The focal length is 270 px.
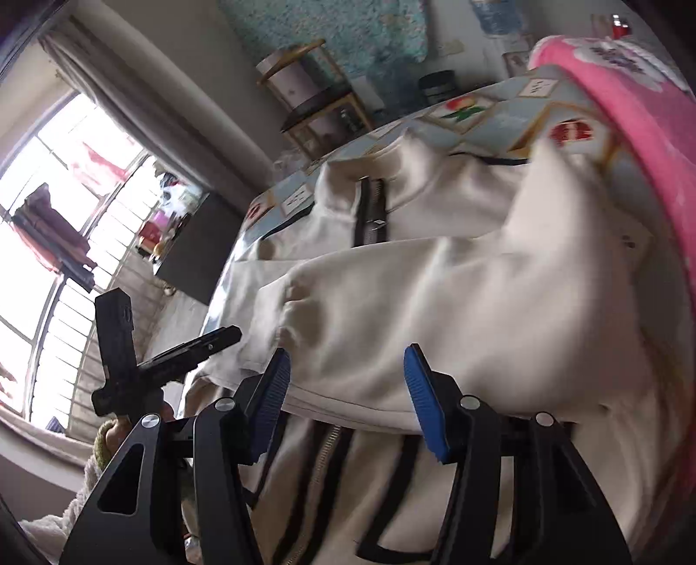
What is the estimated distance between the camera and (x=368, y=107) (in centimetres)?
147.9

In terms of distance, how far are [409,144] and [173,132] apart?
1577mm

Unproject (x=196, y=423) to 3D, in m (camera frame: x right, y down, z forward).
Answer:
(-0.044, 0.040, 0.064)

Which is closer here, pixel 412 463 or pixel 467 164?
pixel 412 463

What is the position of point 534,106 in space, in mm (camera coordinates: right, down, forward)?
(257, -246, 228)

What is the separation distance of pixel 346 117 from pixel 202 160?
95.6cm

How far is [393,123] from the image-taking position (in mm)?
408

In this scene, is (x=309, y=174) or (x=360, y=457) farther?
(x=309, y=174)

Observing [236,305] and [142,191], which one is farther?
[142,191]

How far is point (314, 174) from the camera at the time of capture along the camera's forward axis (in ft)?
1.526

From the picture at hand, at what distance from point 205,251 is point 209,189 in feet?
1.212

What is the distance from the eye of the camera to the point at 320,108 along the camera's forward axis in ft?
3.323

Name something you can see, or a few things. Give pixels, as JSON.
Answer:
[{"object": "pink blanket", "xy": [644, 113]}]

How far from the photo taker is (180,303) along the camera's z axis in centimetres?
183.9

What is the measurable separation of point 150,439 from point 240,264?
37.8 cm

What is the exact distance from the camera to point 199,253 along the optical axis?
1.345 meters

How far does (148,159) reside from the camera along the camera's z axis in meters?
1.871

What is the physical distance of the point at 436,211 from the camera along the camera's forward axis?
0.256m
